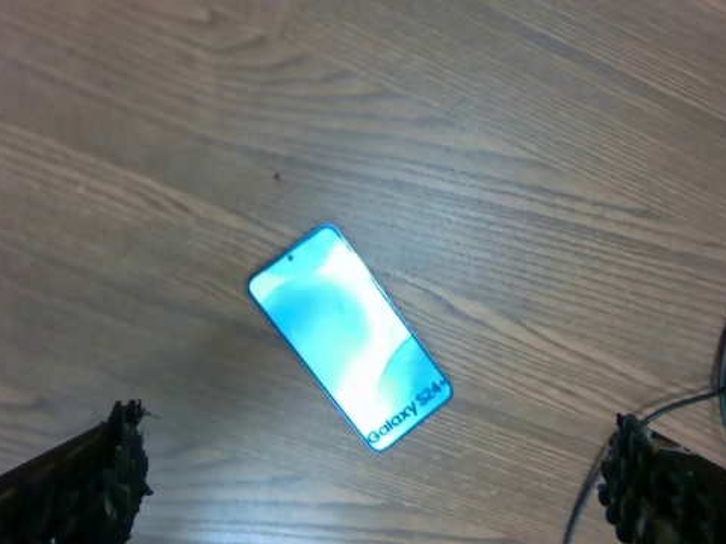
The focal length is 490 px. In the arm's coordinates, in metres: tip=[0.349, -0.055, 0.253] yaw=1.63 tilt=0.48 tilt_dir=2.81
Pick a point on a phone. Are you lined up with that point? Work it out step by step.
Phone: at (322, 299)
Where the gripper would land: (310, 314)
Error right in the picture ≈ 0.009 m
Error up in the picture ≈ 0.011 m
Picture right, in the arm's axes = (cos(yaw), sin(yaw)) = (cos(1.63), sin(1.63)) = (-0.059, 0.998)
Picture up, in the arm's axes = (-sin(yaw), cos(yaw)) = (-0.998, -0.059)
Move = error right × picture right + error up × picture up = 0.009 × (-0.059, 0.998) + 0.011 × (-0.998, -0.059) = (-0.012, 0.008) m
New position = tip + move = (0.349, -0.055) + (-0.012, 0.008) = (0.337, -0.047) m
Length of the move = √((-0.012)² + 0.008²) = 0.014 m
Lined up (within 0.02 m)? 0.014 < 0.02, so yes
